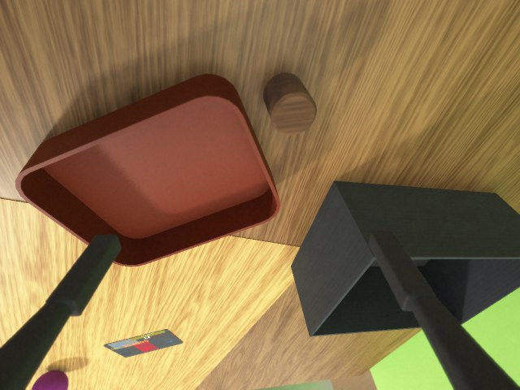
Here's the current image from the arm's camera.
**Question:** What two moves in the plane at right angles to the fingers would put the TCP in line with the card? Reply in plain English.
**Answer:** Move 14 centimetres to the left and 29 centimetres down to align with the card.

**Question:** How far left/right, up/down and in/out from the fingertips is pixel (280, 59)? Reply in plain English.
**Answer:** 2 centimetres to the right, 6 centimetres up and 8 centimetres forward from the fingertips.

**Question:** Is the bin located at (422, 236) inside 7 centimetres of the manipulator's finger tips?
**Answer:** No

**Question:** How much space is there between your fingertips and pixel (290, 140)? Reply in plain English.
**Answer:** About 10 centimetres straight-line.

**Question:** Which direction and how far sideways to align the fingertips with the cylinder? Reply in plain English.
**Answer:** Best guess: 2 centimetres to the right.

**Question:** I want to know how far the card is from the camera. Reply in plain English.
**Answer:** 38 centimetres or so.

